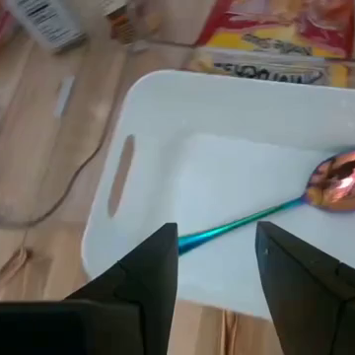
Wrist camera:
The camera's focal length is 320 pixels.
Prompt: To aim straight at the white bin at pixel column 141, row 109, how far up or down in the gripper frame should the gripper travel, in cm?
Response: The white bin at pixel column 141, row 109 is 2.6 cm up.

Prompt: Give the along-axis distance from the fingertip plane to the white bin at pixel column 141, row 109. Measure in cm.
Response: That'd be 13.0 cm.

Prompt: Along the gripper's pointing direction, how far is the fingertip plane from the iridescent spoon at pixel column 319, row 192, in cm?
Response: 12.0 cm ahead.

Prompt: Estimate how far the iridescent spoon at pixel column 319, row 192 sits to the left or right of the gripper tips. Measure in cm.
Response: 8.3 cm right.

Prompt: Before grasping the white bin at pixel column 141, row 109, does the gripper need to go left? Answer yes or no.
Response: yes

